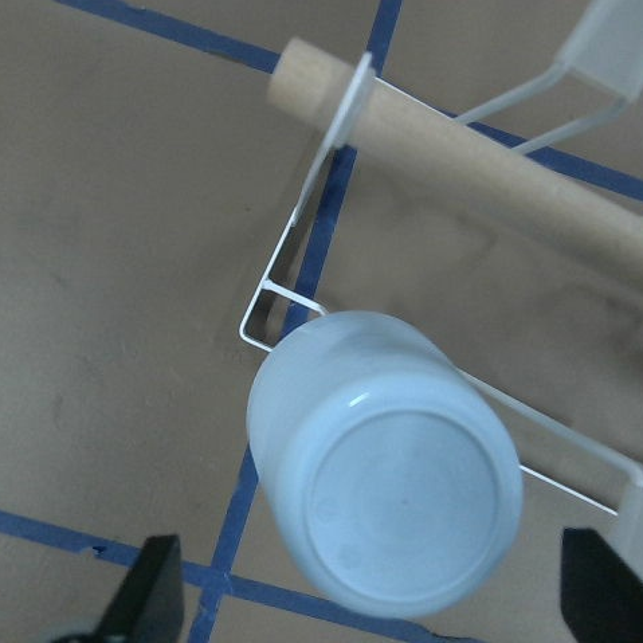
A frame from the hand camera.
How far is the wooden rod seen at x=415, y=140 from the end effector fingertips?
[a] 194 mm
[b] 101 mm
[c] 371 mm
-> b
